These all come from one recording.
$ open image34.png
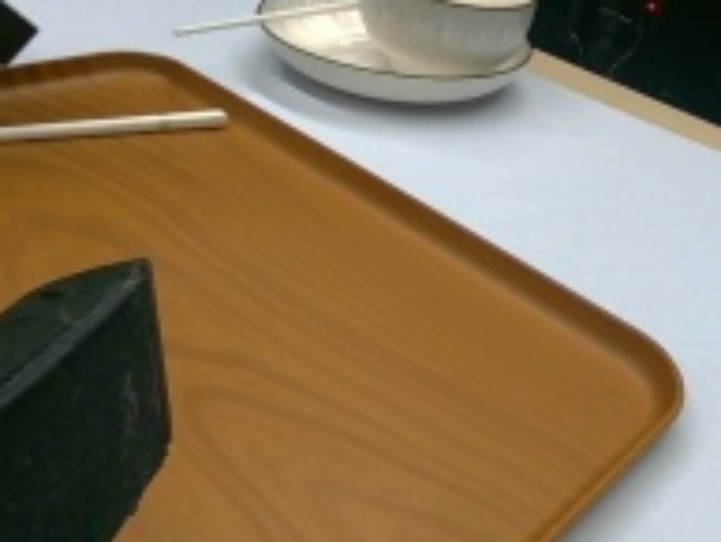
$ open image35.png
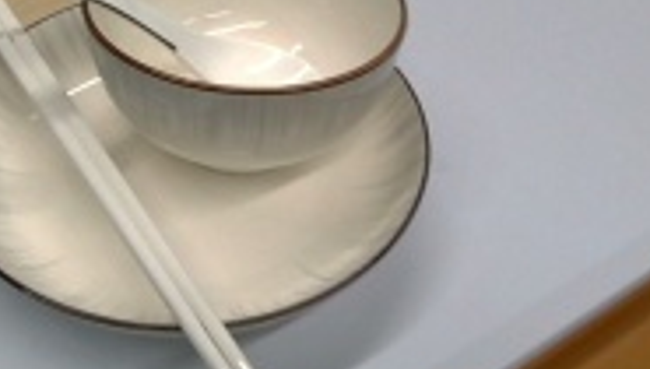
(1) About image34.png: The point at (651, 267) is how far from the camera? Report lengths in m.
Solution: around 0.376 metres
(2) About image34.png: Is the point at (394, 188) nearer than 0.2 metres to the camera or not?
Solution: no
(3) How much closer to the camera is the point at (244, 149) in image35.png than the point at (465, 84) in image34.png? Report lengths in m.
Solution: 0.218 metres
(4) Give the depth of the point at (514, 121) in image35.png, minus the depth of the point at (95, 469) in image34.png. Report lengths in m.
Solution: 0.264 metres
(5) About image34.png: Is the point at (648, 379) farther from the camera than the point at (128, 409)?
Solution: yes
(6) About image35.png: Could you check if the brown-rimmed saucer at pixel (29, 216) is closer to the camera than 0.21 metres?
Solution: no
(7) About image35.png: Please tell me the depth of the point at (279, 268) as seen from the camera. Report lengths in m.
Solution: around 0.271 metres
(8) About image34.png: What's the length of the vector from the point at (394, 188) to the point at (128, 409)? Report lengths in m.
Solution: around 0.308 metres
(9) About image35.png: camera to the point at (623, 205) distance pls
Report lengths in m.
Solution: around 0.315 metres
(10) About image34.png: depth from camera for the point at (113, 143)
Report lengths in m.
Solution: around 0.423 metres
